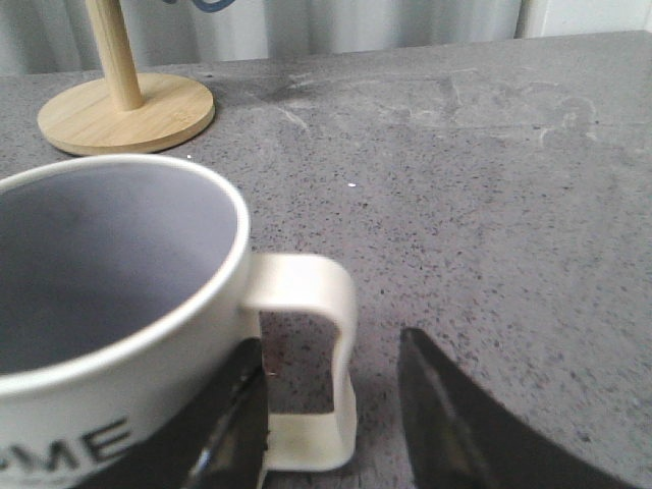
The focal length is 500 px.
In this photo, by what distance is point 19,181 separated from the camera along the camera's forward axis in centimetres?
13.9

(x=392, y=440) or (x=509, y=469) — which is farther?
(x=392, y=440)

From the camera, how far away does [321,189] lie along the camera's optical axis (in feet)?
1.01

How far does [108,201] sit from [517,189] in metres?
0.24

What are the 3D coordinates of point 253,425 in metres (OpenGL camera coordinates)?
(-0.013, -0.037, -0.097)

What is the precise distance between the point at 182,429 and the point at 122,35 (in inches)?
13.43

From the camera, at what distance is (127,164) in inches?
5.71

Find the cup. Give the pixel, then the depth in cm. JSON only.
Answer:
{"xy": [113, 265], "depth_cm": 15.6}

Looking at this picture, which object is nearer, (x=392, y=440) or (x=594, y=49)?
(x=392, y=440)

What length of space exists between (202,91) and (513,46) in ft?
1.04

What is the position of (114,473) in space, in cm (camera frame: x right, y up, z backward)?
(-2.7, -3.1, -6.6)

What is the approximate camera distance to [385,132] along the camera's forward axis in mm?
368

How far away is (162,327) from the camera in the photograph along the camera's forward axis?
0.10 metres

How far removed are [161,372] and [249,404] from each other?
0.062ft

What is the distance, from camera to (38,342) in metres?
0.15

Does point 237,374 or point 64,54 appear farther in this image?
point 64,54

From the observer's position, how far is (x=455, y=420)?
77 mm

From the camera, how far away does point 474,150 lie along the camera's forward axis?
1.128ft
